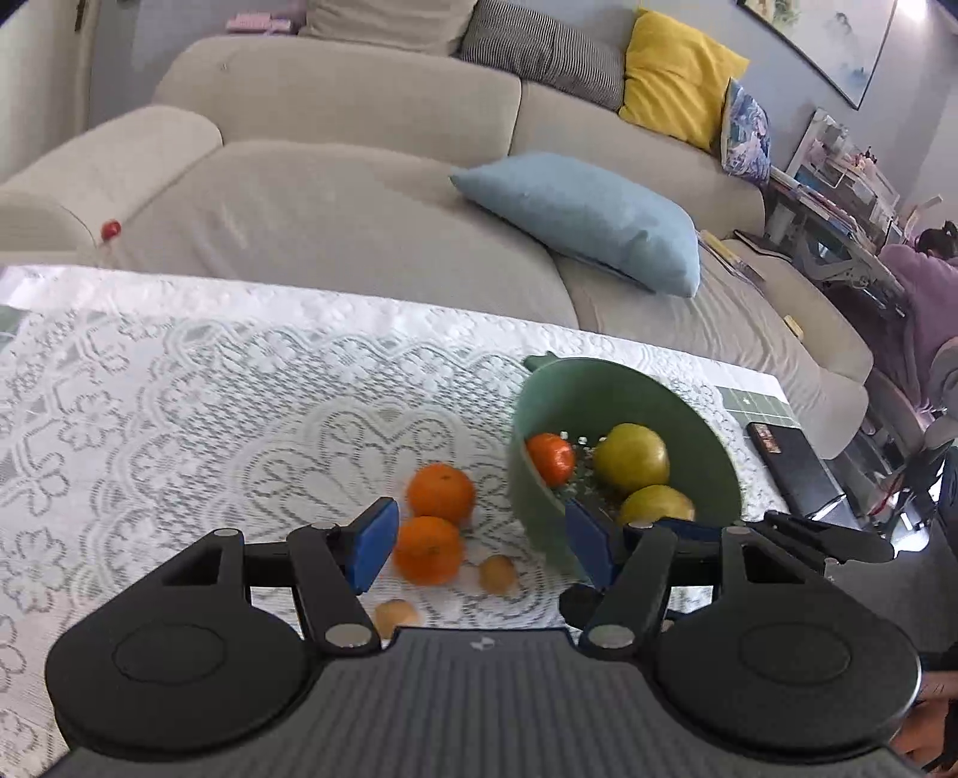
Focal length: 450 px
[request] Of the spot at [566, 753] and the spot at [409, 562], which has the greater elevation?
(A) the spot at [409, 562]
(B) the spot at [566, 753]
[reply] (B)
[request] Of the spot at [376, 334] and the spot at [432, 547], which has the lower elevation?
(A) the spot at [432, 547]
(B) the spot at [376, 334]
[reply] (B)
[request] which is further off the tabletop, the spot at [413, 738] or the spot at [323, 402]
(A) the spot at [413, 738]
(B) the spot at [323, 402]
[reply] (A)
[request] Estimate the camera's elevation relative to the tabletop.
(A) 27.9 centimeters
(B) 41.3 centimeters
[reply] (A)
